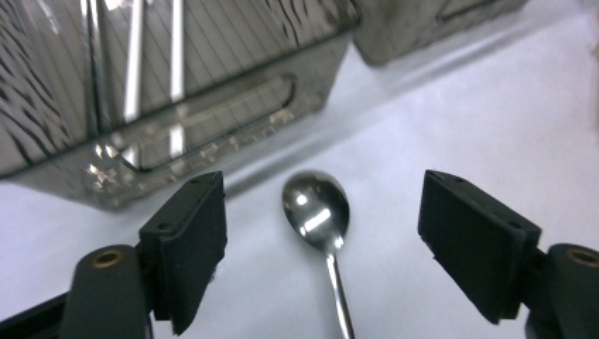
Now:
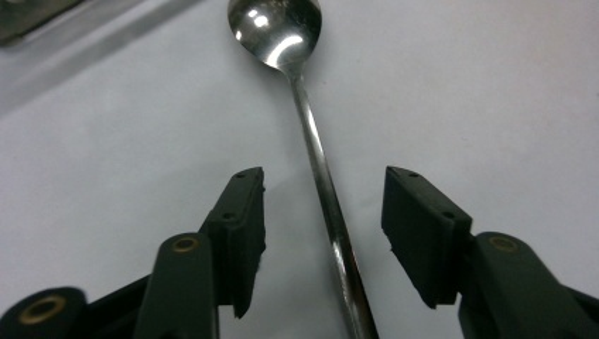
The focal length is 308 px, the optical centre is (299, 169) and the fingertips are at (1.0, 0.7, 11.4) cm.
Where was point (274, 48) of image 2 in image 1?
[309, 220]
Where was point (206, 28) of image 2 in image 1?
[263, 205]
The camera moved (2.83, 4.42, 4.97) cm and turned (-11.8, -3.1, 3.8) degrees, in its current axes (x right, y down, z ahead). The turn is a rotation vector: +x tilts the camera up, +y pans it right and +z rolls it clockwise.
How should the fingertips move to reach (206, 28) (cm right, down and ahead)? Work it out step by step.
Same point in image 1: (263, 205)
Lens distortion: small
Without the rotation = (263, 205) rotated by (11.8, 3.1, -3.8) degrees = (280, 143)
Disparity in y = 143 − 28 = 115 px
Pixels from centre = 143 − 169 = -26 px
Depth = (focal length × move down − pixels from centre × move ahead) / disparity = (308 × 4.42 − (-26) × 4.97) / 115 = (1361.36 − (-129.22)) / 115 = 1490.58 / 115 = 13.0 cm
Right of the camera = (x − centre x) × depth / focal length = (206 − 299) × 13.0 / 308 = -3.9 cm
Down from the camera = (y − centre y) × depth / focal length = (28 − 169) × 13.0 / 308 = -6.0 cm
From the fingertips = (right, down, depth) − fingertips = (-3.9, -6.0, 13.0) − (1.0, 0.7, 11.4) = (-4.9, -6.7, 1.6) cm
Between the fingers? no
